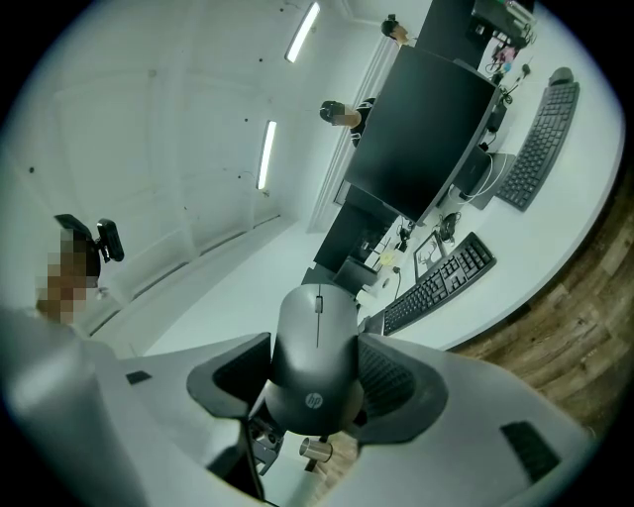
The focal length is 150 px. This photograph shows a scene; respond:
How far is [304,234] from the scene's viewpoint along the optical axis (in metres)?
3.85

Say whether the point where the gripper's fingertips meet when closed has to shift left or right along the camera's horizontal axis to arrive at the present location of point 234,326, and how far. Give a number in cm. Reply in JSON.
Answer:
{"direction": "left", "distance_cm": 116.4}

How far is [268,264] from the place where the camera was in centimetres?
281.4

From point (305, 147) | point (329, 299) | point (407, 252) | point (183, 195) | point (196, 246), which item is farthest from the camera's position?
point (305, 147)

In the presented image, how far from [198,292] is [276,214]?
2984 mm

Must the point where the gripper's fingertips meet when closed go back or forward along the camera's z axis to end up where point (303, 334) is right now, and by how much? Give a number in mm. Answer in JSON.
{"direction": "back", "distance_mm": 22}

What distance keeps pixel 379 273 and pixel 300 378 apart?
99.2 centimetres

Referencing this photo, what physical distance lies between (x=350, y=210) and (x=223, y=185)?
260.6 cm

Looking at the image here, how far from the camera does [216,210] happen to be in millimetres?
2569

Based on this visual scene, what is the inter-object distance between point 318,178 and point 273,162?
110.4 centimetres

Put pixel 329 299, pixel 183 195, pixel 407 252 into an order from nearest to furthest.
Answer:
pixel 329 299, pixel 407 252, pixel 183 195

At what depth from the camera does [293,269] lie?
2.88 meters

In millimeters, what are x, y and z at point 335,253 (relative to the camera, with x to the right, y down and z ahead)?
(142, -29, 1164)

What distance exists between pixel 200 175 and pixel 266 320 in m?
2.55

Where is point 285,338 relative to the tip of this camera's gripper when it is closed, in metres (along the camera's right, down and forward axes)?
(-0.013, -0.001, -0.020)

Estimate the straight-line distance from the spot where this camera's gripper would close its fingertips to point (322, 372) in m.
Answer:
0.04

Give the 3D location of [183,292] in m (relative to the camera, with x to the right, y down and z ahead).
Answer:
(-2.190, 0.589, 1.930)

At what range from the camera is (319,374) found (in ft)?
0.23

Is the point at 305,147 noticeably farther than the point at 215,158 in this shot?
Yes

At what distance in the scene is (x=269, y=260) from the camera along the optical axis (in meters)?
2.90

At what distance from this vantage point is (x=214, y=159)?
193.0 centimetres

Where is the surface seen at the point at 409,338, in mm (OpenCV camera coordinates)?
(285, 252, 384)

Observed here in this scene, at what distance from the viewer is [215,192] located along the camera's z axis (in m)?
2.33

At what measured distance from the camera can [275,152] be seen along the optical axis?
2858mm

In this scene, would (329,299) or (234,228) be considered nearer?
(329,299)

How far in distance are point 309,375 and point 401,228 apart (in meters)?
1.05

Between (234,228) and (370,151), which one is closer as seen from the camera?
(370,151)
